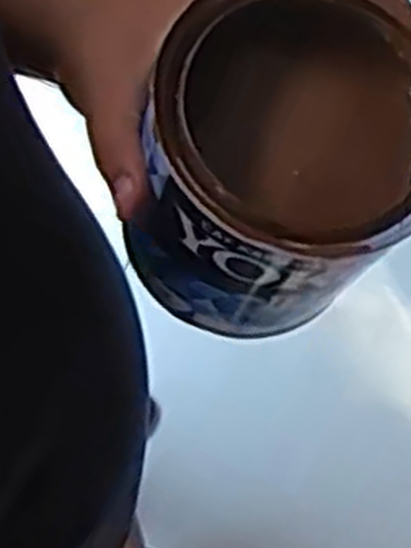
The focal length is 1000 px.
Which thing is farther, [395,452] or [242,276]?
[395,452]

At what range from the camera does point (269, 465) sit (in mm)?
1608

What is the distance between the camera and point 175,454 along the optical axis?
1.653 meters

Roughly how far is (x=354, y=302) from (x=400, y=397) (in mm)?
158

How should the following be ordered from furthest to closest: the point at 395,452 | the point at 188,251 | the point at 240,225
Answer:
the point at 395,452 → the point at 188,251 → the point at 240,225

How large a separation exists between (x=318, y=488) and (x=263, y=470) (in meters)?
0.093

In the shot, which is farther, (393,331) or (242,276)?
(393,331)

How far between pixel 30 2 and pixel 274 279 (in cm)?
15.5

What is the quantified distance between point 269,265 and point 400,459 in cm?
127.3

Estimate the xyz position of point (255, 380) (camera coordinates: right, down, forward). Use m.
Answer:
(0.080, 0.174, 1.657)

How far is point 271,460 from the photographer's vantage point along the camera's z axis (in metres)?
1.608

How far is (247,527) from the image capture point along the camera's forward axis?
1.576m

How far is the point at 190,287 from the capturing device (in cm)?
38.7

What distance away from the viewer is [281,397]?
1640 mm

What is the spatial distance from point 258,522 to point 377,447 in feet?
0.713

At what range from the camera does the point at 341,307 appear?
61.58 inches

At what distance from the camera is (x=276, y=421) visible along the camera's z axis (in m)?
1.630

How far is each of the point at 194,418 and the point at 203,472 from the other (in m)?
0.090

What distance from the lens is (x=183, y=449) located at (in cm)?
165.2

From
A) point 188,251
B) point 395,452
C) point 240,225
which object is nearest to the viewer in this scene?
point 240,225

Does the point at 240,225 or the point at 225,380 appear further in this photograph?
the point at 225,380

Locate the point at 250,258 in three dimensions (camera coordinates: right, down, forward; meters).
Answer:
(0.015, -0.005, 0.328)

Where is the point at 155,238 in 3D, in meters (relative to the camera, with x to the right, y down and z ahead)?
(-0.018, -0.013, 0.365)
